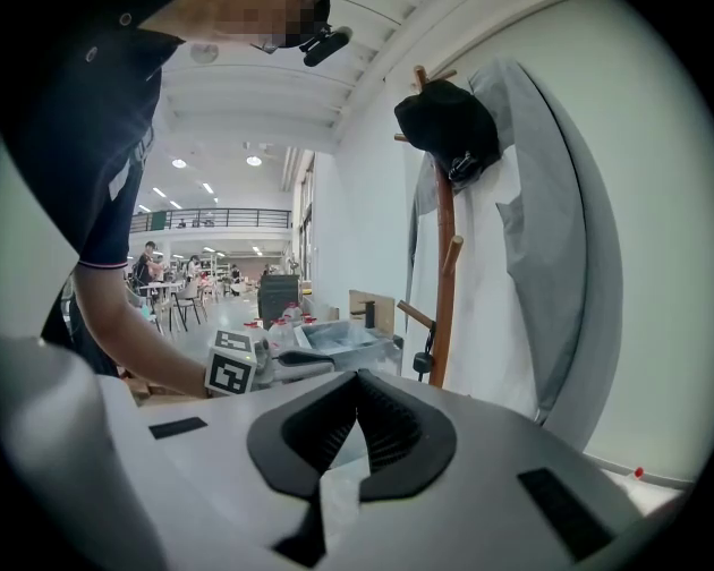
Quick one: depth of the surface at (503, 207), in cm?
11.8

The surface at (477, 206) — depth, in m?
0.243

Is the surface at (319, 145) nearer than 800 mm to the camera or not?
no

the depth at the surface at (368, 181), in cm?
114.3

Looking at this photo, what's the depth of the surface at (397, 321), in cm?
90.7

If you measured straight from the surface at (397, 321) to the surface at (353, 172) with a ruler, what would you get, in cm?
131.5

